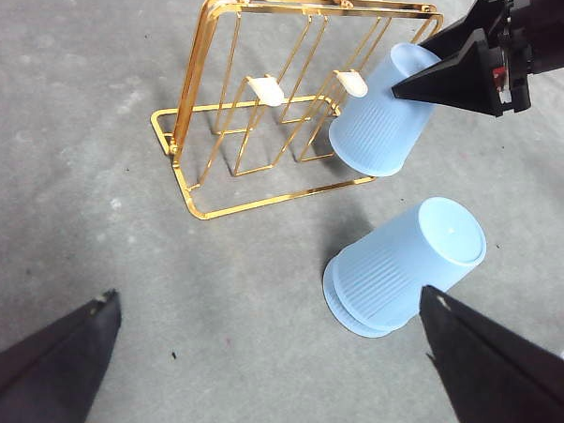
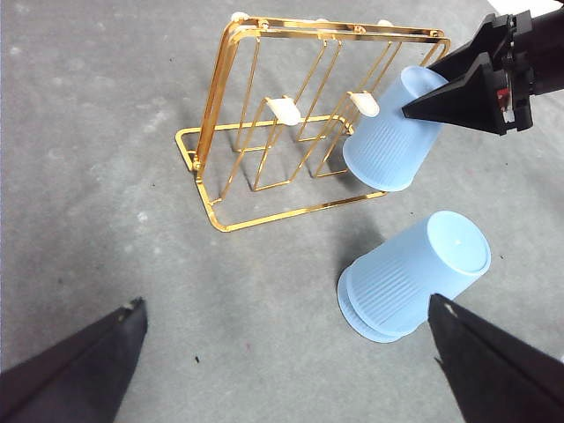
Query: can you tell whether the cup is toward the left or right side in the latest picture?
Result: right
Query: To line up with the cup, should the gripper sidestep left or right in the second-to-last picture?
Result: right
